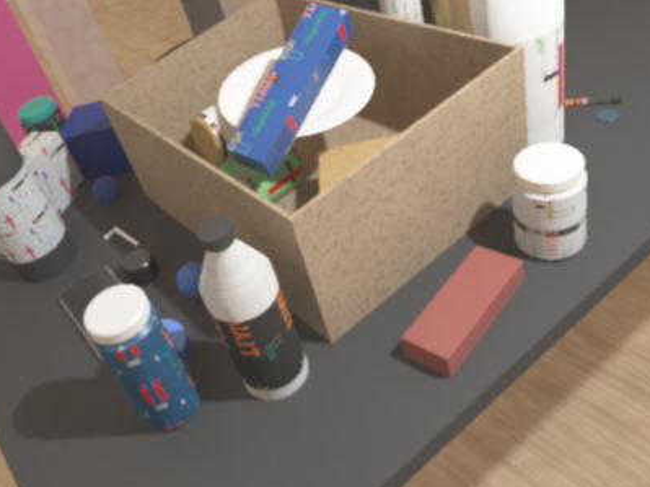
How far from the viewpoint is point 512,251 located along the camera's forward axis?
29.01 inches

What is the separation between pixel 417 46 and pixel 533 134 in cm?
16.2

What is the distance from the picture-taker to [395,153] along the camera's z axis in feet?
2.08

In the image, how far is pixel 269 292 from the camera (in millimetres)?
581

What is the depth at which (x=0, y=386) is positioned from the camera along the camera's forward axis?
0.74 m

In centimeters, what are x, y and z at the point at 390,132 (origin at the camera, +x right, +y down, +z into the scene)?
(8.3, -14.8, 92.3)

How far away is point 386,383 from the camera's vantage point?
25.64 inches

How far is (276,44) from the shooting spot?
98.2cm

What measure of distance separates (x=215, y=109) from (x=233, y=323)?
322mm

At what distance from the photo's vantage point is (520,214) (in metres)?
0.69

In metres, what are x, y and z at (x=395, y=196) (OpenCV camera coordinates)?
(0.063, -0.046, 0.660)

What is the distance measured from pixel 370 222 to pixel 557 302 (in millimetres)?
188

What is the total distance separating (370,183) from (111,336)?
267mm

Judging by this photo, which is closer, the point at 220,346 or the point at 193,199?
the point at 220,346

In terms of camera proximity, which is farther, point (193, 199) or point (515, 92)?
point (193, 199)

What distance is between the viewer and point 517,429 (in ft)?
5.05
